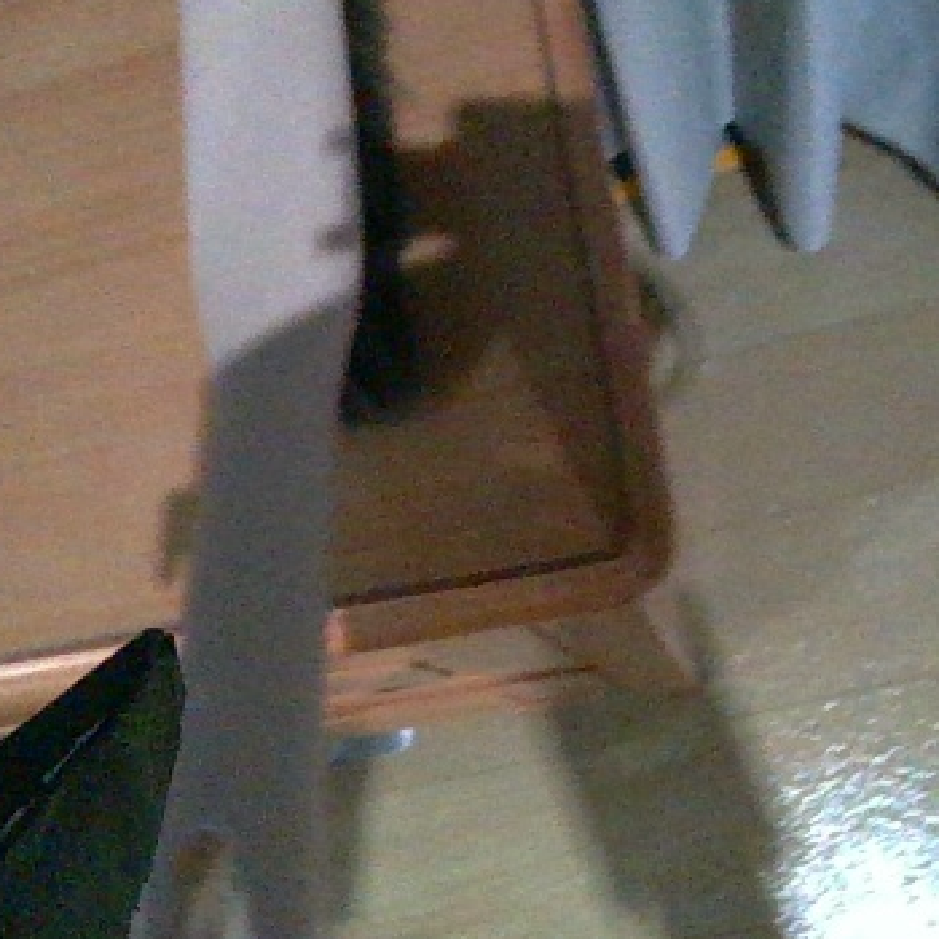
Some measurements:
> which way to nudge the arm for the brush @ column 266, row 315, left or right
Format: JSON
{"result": "left"}
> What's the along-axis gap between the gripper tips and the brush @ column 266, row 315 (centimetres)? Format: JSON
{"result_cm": 11.2}
